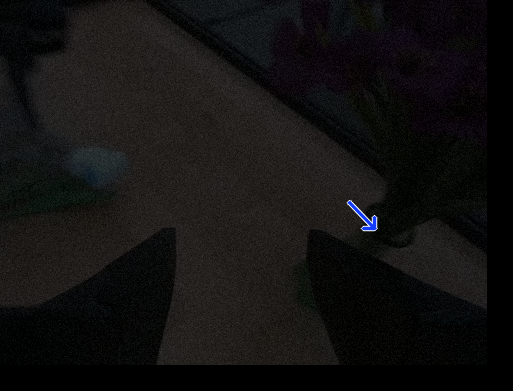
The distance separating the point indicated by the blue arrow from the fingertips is 15.5 cm.
